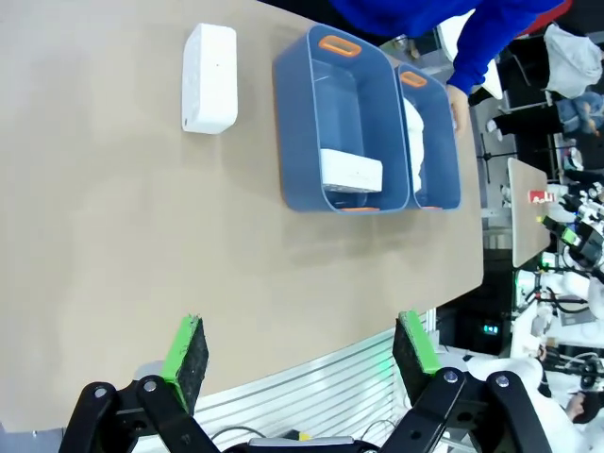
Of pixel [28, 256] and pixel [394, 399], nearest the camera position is pixel [28, 256].
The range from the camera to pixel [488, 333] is 236 cm.
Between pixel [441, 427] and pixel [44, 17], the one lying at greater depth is pixel [44, 17].
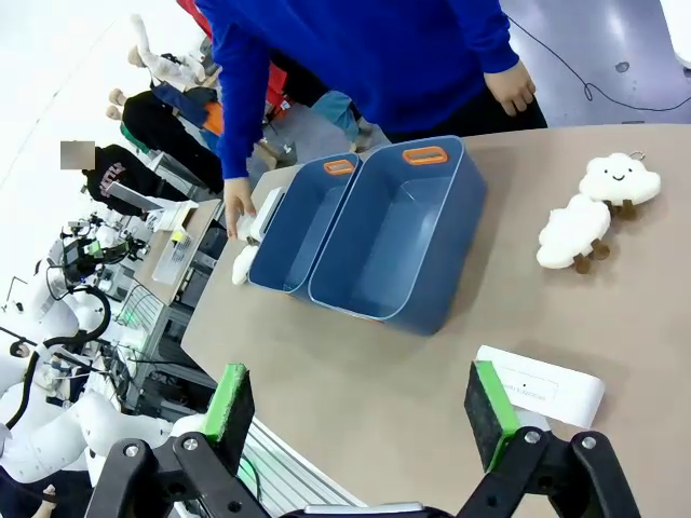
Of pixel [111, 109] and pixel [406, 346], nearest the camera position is pixel [406, 346].
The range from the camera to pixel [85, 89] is 395 cm.
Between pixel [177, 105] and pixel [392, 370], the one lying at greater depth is pixel [177, 105].
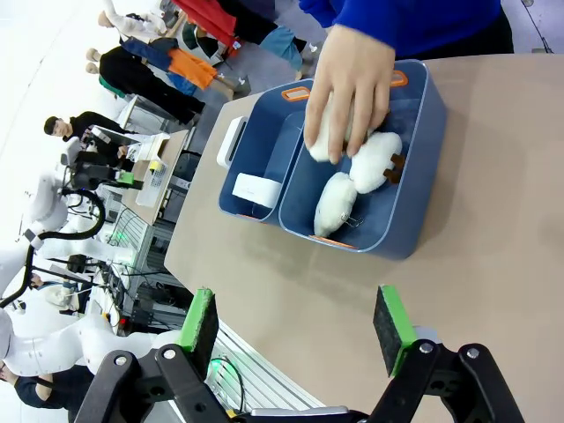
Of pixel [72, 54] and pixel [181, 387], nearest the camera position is pixel [181, 387].
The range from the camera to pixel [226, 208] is 65 cm.
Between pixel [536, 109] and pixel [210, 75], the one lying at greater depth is pixel [210, 75].
